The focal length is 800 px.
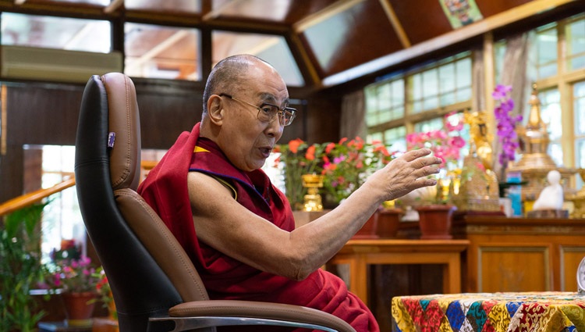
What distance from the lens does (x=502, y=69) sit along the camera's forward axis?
693cm

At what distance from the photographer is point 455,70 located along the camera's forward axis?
25.2ft

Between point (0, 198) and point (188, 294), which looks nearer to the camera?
point (188, 294)

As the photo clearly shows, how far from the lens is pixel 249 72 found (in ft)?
5.47

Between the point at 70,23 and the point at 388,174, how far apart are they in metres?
7.65

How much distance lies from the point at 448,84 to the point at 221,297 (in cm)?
649

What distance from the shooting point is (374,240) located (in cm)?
357

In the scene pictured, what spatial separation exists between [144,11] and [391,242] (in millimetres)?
5892

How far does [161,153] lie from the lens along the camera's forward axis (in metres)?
8.95

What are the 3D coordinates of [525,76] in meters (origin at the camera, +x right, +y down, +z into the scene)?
(1.94, -0.74, 6.71)

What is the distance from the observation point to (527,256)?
358cm

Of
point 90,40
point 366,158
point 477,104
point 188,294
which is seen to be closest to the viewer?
point 188,294

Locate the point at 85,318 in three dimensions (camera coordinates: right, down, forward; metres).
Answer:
(-1.40, 1.03, 5.43)

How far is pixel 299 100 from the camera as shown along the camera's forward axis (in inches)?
378

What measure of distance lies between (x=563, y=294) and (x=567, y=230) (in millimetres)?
1729

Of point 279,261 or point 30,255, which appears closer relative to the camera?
point 279,261

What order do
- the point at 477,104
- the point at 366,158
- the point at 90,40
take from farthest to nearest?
1. the point at 90,40
2. the point at 477,104
3. the point at 366,158

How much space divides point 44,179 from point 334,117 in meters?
3.39

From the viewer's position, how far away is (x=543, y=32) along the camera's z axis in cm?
671

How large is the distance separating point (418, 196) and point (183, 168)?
2.53 meters

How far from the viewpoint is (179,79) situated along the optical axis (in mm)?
9016

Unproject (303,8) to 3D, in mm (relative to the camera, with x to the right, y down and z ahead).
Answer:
(114, -1712, 8742)

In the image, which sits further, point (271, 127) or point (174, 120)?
point (174, 120)
